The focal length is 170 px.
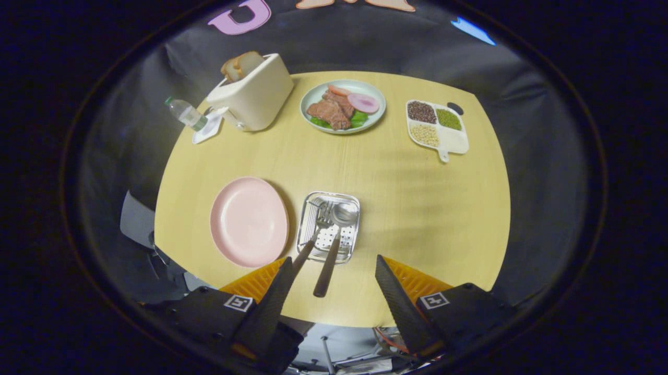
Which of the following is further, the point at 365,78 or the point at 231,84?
the point at 365,78

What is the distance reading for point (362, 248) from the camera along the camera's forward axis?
29.7 centimetres

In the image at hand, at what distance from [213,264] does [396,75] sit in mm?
835

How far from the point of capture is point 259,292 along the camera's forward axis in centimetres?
8.0

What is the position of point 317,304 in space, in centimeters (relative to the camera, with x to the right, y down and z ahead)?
(-4.3, 25.9, 27.9)

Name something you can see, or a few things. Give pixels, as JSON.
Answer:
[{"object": "wire cutlery holder", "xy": [353, 229]}]

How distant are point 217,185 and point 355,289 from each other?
42.6 centimetres

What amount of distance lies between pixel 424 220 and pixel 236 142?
50.2 centimetres

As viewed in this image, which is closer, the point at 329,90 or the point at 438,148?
the point at 438,148

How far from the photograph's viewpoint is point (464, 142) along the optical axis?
0.999ft

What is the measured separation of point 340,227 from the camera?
0.293 meters

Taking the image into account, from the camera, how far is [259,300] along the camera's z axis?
2.83 inches

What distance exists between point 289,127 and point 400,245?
0.386 metres

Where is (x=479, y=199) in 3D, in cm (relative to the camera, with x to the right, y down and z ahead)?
(31.4, 1.2, 28.5)

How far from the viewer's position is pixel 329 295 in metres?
0.282

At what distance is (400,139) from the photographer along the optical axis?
338 millimetres

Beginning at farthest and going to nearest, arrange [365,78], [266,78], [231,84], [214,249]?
[365,78], [214,249], [266,78], [231,84]

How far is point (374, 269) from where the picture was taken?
28.5cm
